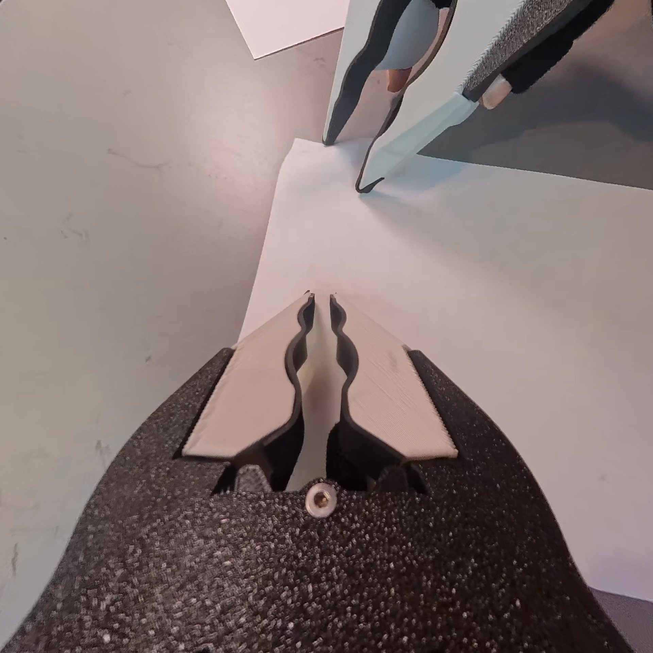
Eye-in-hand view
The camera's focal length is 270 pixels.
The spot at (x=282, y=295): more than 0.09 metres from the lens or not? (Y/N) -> Y
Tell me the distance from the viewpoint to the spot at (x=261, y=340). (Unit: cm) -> 10.0
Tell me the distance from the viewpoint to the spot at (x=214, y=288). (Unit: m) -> 0.158
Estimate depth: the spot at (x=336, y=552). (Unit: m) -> 0.045
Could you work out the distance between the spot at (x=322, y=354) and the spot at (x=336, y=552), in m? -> 0.108
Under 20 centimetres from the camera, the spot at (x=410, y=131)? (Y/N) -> Y
